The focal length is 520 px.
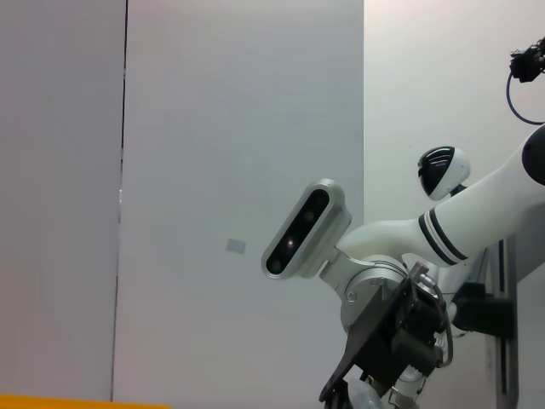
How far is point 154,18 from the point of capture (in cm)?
88.9

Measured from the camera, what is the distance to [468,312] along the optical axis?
1.89 metres

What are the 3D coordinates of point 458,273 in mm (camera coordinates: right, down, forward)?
(676, 235, 1849)

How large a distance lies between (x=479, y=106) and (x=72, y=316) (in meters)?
2.16

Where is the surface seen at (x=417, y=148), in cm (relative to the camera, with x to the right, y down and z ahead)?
(69.9, -27.0, 242.2)

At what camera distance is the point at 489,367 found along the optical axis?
6.391 feet

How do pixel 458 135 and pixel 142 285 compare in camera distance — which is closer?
pixel 142 285

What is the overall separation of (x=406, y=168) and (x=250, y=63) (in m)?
1.71

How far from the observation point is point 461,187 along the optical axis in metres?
2.06

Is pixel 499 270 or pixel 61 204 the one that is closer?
pixel 61 204

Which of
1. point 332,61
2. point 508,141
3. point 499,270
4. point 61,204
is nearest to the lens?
point 61,204

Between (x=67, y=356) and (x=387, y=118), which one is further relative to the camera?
(x=387, y=118)

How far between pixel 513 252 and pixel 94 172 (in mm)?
1645

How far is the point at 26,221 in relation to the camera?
64.6cm

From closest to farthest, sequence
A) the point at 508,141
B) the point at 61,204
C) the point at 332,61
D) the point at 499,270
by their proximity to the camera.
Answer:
the point at 61,204, the point at 332,61, the point at 499,270, the point at 508,141

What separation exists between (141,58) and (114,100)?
0.285ft

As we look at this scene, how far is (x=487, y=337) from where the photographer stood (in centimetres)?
195.4

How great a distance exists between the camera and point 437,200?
205.0 cm

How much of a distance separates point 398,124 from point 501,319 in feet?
3.27

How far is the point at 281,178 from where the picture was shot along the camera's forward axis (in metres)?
0.84

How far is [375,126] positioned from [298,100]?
168.8cm

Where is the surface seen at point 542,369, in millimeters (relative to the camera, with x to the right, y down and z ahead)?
(968, 572, 1839)

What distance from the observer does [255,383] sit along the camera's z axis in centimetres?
81.6
